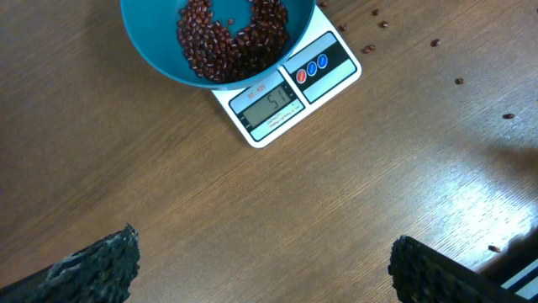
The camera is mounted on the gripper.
Query: Sideways adjustment for the teal-blue bowl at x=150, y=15?
Options: 12.5 cm left | 12.5 cm right
Result: 12.5 cm left
Query: 12 cm forward along the gripper axis — would that still leave it short of the scale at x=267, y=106?
Options: No | Yes
Result: Yes
Query: aligned with the scale within 3.6 cm?
Options: Yes | No
Result: Yes
Query: Please report the distance between the lens and the teal-blue bowl.
Options: 130.9 cm | 13.3 cm | 28.5 cm | 61.1 cm
Result: 28.5 cm
